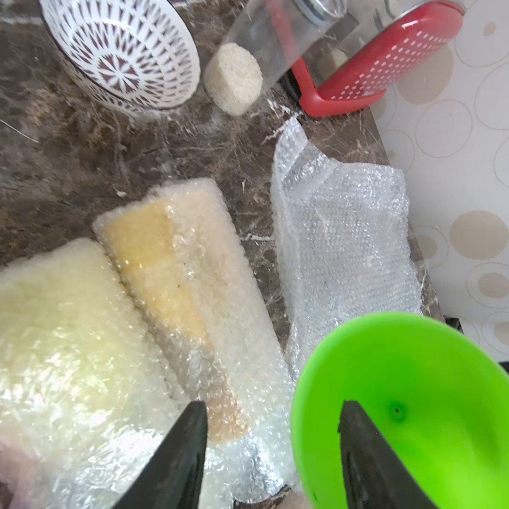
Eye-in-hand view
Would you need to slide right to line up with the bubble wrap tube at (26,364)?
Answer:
No.
